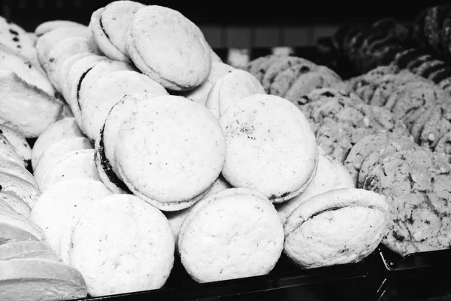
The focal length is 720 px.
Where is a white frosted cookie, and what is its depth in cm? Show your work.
Pixel: (170, 151)
Endpoints: (159, 207), (180, 97)
Apparent size = sqrt((180 - 159)**2 + (207 - 97)**2) = 112 px
Actual size ~ 7.3 cm
Distance from the camera = focal length * actual size / apparent size = 720 * 7.3 / 112 = 46.9 cm
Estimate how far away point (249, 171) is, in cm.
49.2
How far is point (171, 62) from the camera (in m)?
0.549
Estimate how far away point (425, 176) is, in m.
0.537
